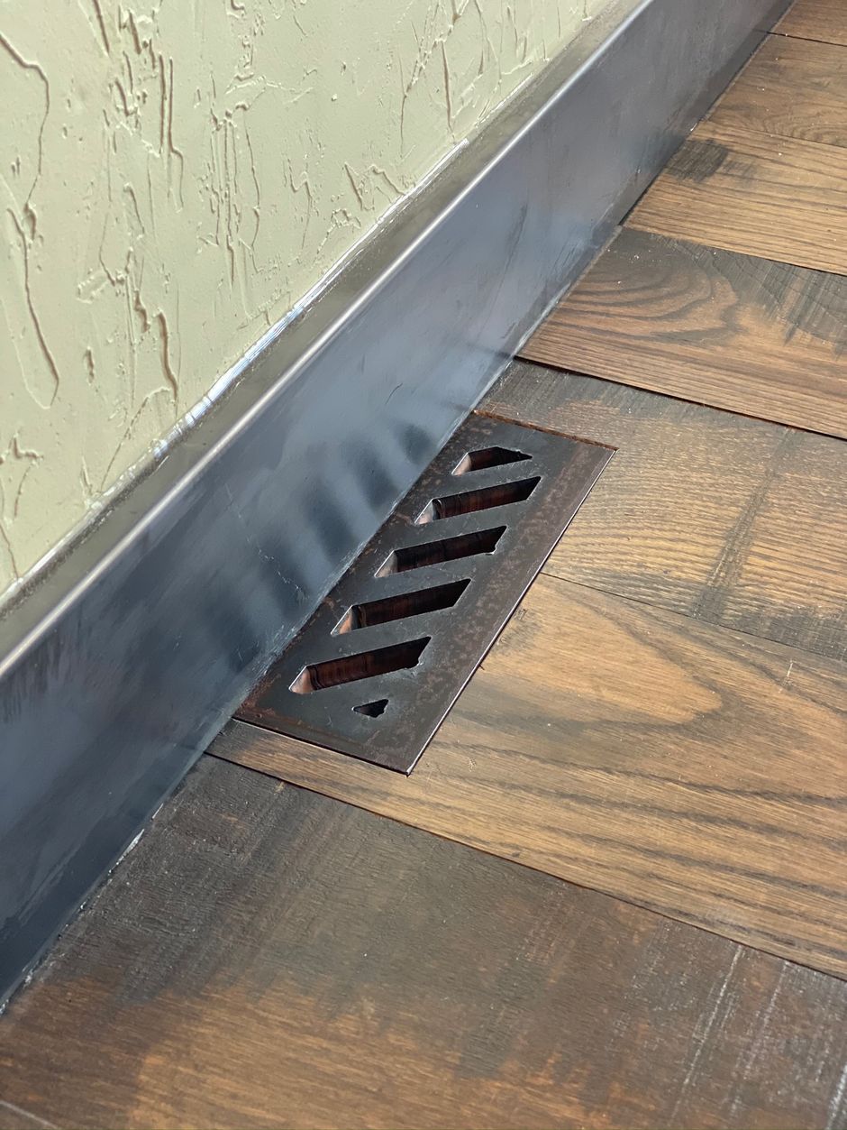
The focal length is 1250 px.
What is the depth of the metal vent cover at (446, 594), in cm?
83.8
